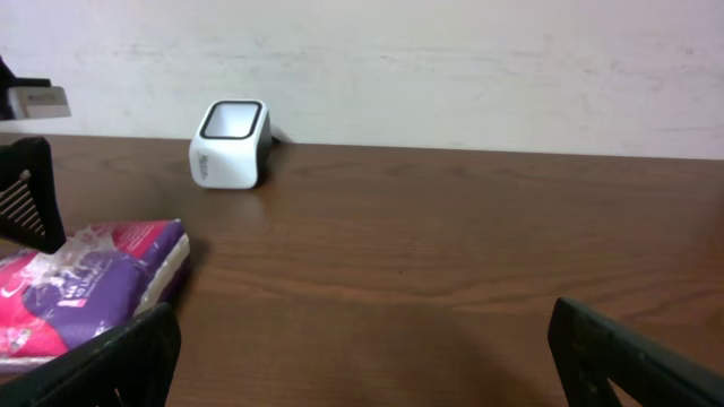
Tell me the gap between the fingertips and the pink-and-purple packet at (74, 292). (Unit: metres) The fingertips are 0.247 m from the pink-and-purple packet at (74, 292).
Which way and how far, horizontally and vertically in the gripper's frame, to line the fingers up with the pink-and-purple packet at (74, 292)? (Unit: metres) The alignment correction needed for the pink-and-purple packet at (74, 292) in the gripper's frame is 0.194 m left and 0.087 m down.
